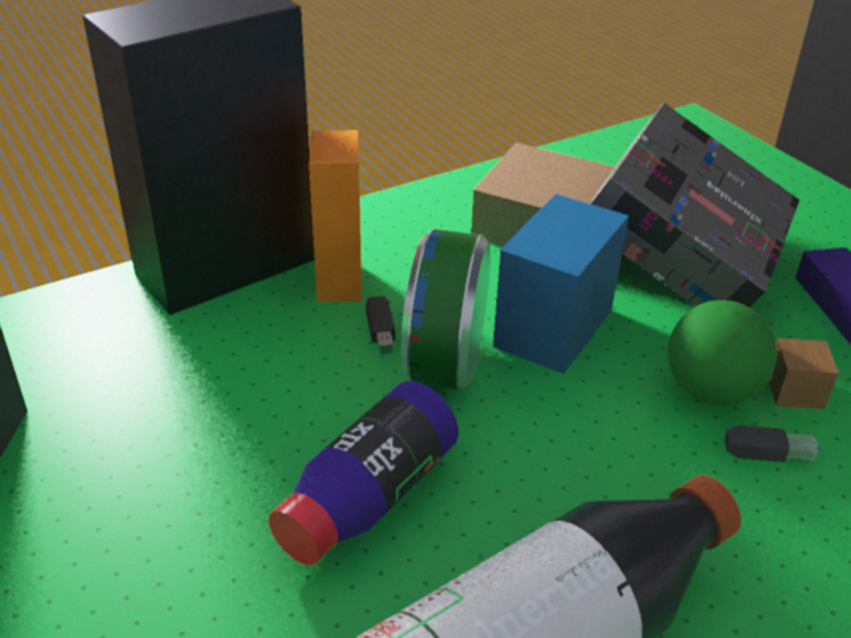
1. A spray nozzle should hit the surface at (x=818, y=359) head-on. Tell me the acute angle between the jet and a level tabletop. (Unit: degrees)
90
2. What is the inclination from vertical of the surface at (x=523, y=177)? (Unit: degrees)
90
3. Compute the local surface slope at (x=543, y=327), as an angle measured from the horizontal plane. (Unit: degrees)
90
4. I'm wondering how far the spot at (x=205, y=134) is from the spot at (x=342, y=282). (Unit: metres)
0.120
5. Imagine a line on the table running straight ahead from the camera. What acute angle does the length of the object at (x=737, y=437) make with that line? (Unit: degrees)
85
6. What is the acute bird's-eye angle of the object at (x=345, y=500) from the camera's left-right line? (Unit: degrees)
54
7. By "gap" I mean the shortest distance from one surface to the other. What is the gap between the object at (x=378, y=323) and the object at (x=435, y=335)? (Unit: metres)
0.014
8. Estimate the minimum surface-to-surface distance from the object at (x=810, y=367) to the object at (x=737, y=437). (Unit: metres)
0.030
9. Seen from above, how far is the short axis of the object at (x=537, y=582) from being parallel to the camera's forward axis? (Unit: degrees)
36
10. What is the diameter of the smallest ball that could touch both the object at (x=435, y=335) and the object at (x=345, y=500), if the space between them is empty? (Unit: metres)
0.014
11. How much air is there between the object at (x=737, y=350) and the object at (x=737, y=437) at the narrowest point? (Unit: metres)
0.014
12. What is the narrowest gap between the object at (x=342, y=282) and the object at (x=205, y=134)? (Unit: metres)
0.008
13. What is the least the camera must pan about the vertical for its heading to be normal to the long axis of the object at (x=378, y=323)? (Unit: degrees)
81
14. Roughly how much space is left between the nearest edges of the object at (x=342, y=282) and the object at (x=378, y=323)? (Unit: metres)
0.007
